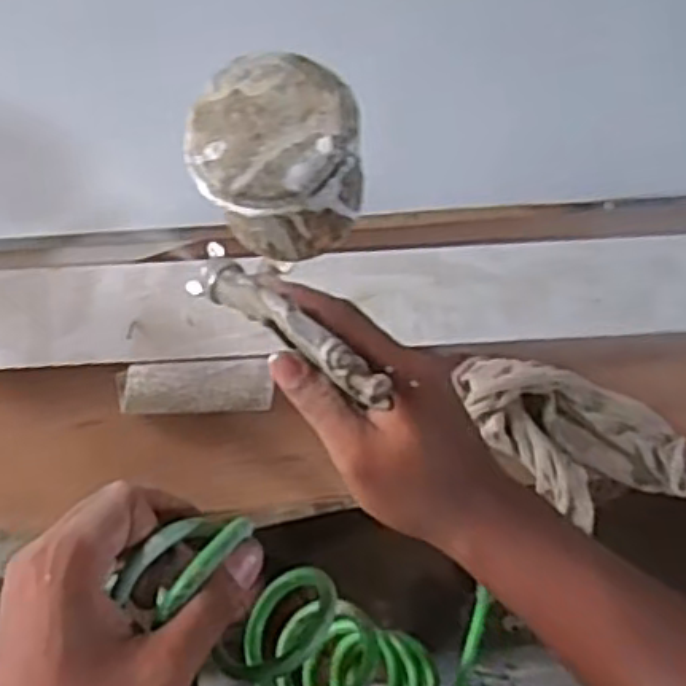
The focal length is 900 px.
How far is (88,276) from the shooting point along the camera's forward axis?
2.018 ft

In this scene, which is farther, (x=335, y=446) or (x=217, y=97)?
(x=335, y=446)

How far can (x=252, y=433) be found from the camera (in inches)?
25.99

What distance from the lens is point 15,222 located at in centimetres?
61.7

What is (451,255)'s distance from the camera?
2.148ft

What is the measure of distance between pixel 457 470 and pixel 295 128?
205 mm

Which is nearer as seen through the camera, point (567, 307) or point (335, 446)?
point (335, 446)

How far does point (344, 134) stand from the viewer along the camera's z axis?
15.74 inches

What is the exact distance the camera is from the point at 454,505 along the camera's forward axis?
0.49 m

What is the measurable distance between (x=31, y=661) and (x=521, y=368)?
1.307ft

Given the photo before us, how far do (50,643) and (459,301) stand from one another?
385 millimetres

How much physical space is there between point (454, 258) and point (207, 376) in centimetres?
19.3

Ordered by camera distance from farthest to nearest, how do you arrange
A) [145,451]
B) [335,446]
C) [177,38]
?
[177,38] → [145,451] → [335,446]

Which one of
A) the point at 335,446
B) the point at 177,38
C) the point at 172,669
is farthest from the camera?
the point at 177,38

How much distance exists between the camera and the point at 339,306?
19.54 inches

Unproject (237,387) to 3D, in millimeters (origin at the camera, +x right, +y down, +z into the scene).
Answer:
(-74, 29, 630)

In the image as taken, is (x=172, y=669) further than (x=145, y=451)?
No

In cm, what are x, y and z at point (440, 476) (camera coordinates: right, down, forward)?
(4.7, 6.6, 49.0)

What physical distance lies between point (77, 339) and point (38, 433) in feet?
0.25

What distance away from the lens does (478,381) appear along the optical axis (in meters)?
0.66

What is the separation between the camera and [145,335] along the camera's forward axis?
24.55 inches

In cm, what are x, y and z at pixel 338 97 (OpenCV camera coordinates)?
(-0.2, -11.1, 40.2)

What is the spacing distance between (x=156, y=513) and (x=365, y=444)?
113 millimetres
